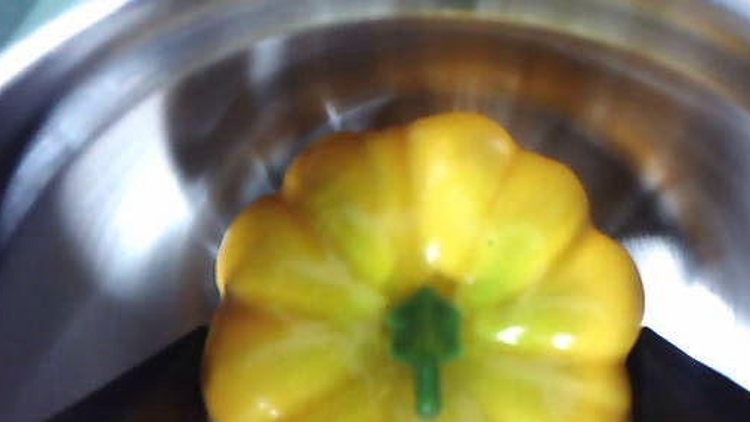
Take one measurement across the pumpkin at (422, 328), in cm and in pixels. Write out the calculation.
True size ≈ 7.0 cm
Endpoints: (212, 328), (638, 328)
Apparent size = 638 - 212 = 426 px
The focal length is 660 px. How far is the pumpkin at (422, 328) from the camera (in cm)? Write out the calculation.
Depth = focal length · true size / apparent size = 660 · 7.0 / 426 = 10.8 cm
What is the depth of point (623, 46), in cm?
12.6
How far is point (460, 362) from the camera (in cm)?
10.6
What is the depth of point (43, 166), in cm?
12.9
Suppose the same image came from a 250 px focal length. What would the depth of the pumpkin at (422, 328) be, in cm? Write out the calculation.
Depth = focal length · true size / apparent size = 250 · 7.0 / 426 = 4.1 cm
